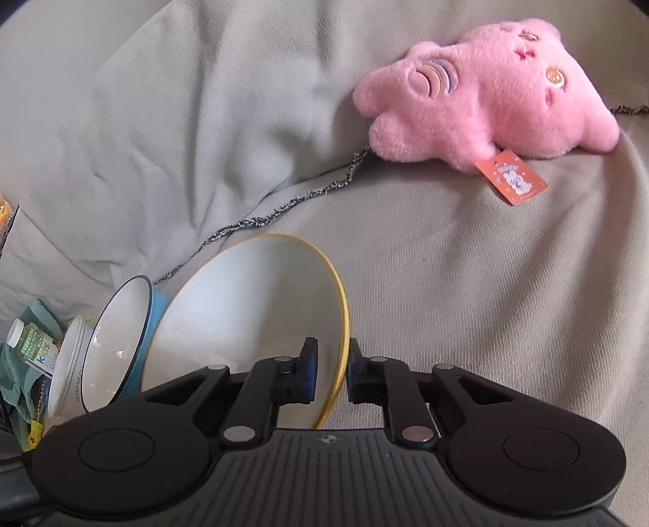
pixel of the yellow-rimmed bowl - (252, 316)
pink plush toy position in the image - (486, 93)
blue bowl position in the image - (121, 345)
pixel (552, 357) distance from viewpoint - 0.122 m
